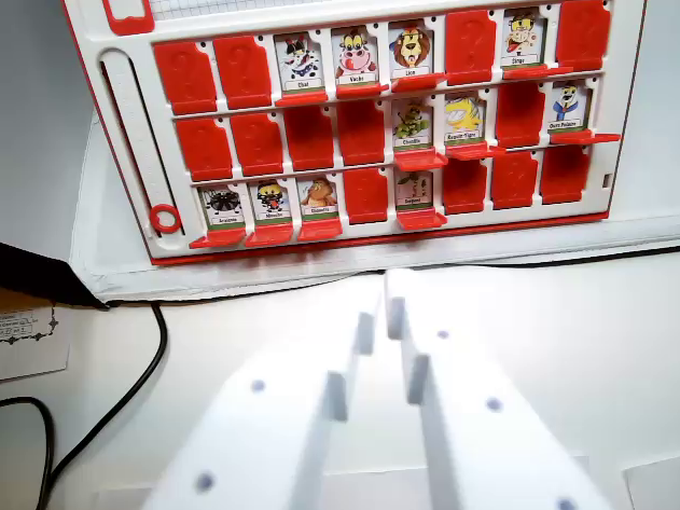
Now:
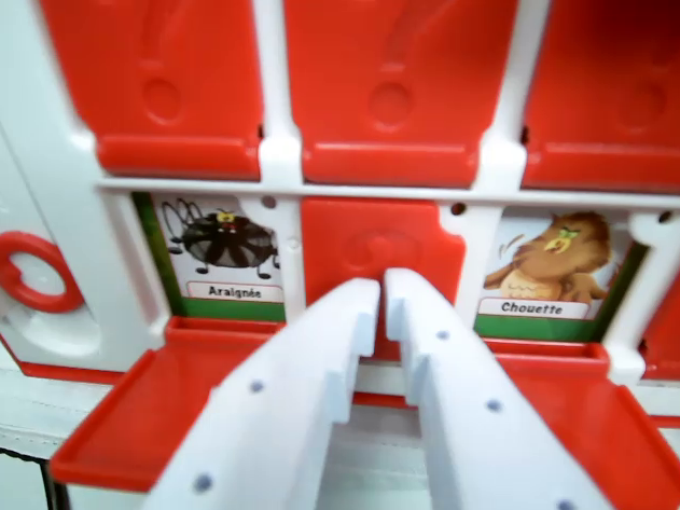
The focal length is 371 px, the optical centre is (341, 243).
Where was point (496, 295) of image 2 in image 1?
[307, 208]
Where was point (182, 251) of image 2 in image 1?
[210, 207]
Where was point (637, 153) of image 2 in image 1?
[315, 161]
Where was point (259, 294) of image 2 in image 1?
[235, 220]
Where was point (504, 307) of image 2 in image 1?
[311, 212]
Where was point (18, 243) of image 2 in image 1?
[162, 207]
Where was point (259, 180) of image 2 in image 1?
[232, 178]
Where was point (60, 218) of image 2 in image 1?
[178, 196]
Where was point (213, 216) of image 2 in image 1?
[219, 194]
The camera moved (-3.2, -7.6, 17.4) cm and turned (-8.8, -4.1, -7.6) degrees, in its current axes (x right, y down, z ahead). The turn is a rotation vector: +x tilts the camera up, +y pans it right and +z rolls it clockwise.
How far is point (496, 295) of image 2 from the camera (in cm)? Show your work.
Same point in image 1: (307, 208)
Lens distortion: small
With the camera's turn undone = (307, 208) rotated by (8.8, 4.1, 7.6) degrees = (342, 147)
Parallax in x = 342 − 496 = -154 px
Pixels from centre = 342 − 341 = 1 px
Depth = (focal length × move right − pixels from centre × move ahead) ÷ parallax = (371 × (-3.2) − 1 × 17.4) ÷ (-154) = (-1187.2 − 17.4) ÷ (-154) = -1204.6 ÷ (-154) = 7.8 cm
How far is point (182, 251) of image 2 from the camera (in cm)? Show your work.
Same point in image 1: (210, 207)
Lens distortion: small
With the camera's turn undone = (210, 207) rotated by (8.8, 4.1, 7.6) degrees = (245, 134)
Parallax in y = 134 − 251 = -117 px
Pixels from centre = 134 − 243 = -109 px
Depth = (focal length × move down − pixels from centre × move ahead) ÷ parallax = (371 × (-7.6) − (-109) × 17.4) ÷ (-117) = (-2819.6 − (-1896.6)) ÷ (-117) = -923 ÷ (-117) = 7.9 cm
